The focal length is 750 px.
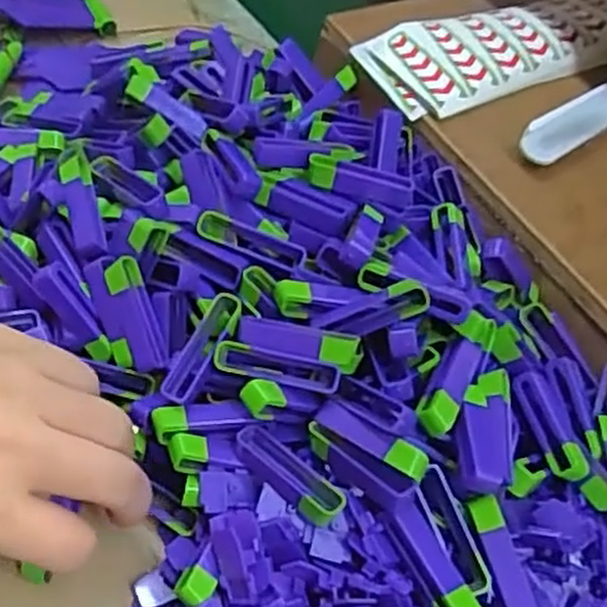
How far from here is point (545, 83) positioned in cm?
44.3

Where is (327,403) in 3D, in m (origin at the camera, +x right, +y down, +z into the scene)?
(0.008, 0.039, 0.286)

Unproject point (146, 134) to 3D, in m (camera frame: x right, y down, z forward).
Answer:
(-0.071, -0.073, 0.336)

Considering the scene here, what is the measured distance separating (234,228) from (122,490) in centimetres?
12.7

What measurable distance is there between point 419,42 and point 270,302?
7.46 inches

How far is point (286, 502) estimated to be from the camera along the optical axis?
27.0cm

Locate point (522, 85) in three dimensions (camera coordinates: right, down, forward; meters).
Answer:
(0.114, -0.114, 0.433)

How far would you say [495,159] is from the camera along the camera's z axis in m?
0.39

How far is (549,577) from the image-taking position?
11.46 inches

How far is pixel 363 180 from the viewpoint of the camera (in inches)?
13.39

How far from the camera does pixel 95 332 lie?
0.974 feet

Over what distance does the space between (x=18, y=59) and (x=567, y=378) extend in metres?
0.34

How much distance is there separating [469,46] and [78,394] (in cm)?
29.5

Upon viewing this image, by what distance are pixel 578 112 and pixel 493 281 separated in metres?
0.12

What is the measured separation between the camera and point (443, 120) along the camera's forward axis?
40.1cm

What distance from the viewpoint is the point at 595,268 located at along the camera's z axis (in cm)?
35.9

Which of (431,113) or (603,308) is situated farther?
(431,113)

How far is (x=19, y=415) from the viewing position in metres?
0.22

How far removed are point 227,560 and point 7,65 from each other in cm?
31.1
